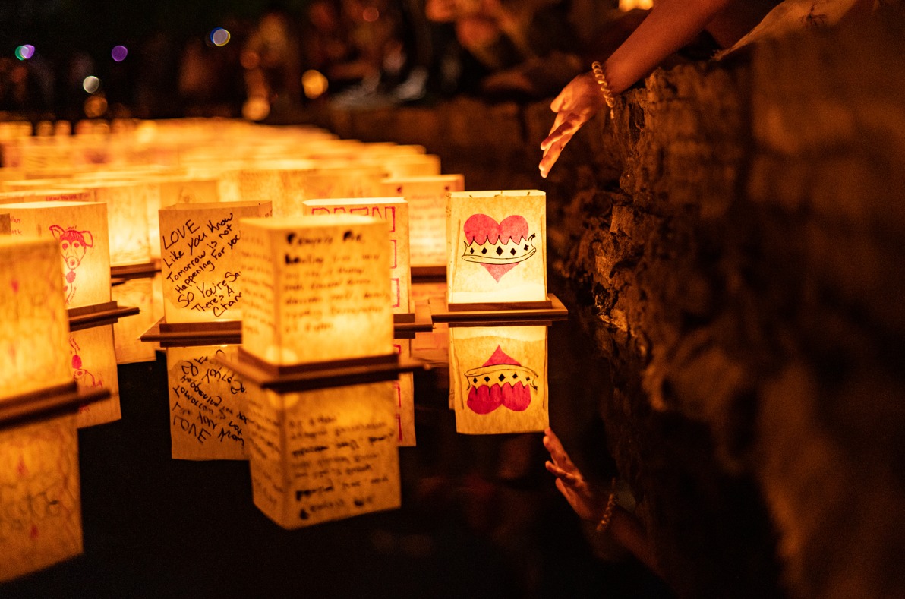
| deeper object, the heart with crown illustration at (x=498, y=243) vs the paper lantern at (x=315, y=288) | heart with crown illustration |
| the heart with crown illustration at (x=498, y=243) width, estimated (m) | 0.1 |
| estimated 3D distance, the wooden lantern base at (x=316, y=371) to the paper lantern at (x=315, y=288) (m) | 0.1 |
